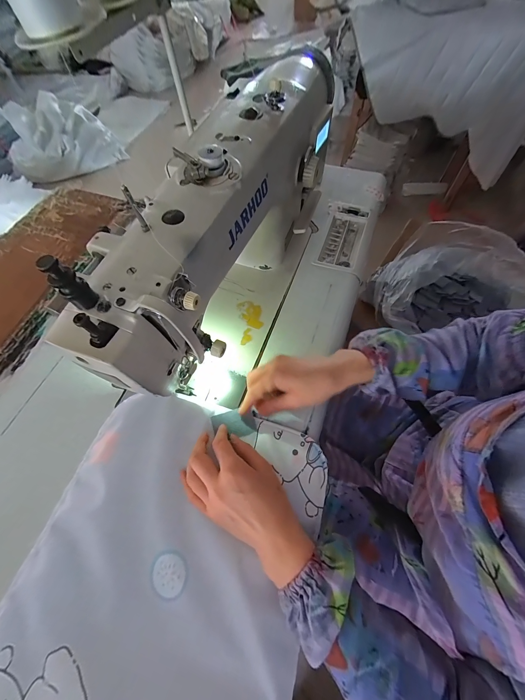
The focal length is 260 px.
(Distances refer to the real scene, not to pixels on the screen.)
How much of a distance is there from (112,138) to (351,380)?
2.71 meters

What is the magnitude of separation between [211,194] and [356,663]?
459 mm

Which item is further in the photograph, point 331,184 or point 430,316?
point 430,316

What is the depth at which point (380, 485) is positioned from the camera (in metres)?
0.49

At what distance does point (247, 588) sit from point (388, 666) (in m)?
0.14

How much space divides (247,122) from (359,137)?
4.649 ft

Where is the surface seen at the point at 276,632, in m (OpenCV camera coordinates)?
(0.015, 0.303, 0.279)

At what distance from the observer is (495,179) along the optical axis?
4.731 feet

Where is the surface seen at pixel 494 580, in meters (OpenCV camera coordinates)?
(0.186, 0.184, 0.208)

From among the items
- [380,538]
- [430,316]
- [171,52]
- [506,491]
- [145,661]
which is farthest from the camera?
[430,316]

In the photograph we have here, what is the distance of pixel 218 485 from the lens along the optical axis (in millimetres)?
287

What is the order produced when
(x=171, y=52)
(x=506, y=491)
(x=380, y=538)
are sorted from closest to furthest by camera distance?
(x=506, y=491) → (x=380, y=538) → (x=171, y=52)

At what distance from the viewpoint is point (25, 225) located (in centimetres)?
58.3

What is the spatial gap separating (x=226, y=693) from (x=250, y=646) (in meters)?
0.04

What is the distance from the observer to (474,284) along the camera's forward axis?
0.74 m

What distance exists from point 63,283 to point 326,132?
0.48 meters

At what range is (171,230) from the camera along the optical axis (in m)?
0.24

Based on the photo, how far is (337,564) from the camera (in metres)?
0.27

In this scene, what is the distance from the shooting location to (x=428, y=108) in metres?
1.14

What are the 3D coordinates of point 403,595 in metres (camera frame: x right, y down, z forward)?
(0.214, 0.372, 0.393)

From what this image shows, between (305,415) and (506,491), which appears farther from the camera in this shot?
(305,415)

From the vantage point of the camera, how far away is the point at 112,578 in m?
0.29

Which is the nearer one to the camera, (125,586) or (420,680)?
(420,680)
